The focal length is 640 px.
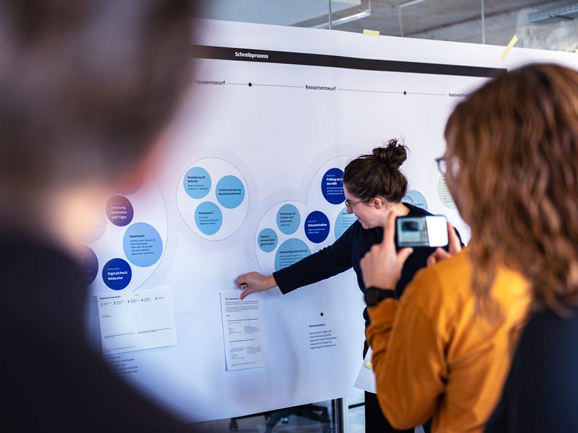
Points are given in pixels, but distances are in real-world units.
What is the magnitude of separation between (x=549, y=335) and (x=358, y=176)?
197 centimetres

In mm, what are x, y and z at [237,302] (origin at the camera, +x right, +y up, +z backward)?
(-235, -395, -2960)

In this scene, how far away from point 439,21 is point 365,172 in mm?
5214

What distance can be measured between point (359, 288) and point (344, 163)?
0.64 metres

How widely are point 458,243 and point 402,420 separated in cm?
70

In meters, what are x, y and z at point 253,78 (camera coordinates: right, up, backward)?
(-0.16, 0.64, -3.00)

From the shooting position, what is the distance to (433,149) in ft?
11.6

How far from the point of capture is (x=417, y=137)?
11.4ft

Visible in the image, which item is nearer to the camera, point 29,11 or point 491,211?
point 29,11

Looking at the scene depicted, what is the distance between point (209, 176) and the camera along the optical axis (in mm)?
2935

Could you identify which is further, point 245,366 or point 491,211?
point 245,366

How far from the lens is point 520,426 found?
1046mm

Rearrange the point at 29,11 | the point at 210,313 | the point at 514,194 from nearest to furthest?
the point at 29,11
the point at 514,194
the point at 210,313

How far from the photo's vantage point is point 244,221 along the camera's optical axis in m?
3.02

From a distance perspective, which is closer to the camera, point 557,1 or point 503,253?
point 503,253

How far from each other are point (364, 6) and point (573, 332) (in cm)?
336

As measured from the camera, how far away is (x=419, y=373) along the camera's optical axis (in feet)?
4.88

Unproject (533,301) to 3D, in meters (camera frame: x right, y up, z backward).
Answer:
(0.43, -0.15, -1.12)

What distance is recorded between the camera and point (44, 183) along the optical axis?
0.87 feet

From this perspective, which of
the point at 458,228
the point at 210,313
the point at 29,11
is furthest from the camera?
the point at 458,228

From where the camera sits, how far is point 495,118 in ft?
4.22

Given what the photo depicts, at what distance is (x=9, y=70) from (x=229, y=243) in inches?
107

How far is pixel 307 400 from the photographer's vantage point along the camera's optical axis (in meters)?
3.10
